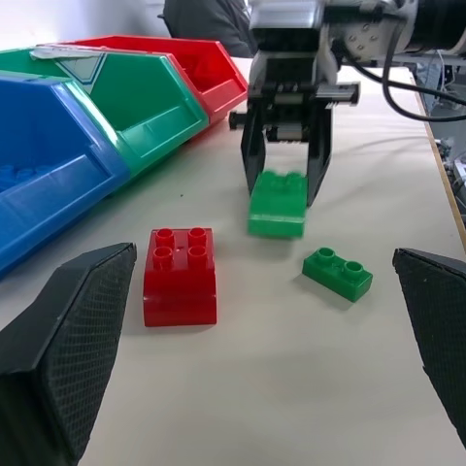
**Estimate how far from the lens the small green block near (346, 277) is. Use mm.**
188 mm.

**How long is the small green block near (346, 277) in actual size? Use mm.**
34 mm.

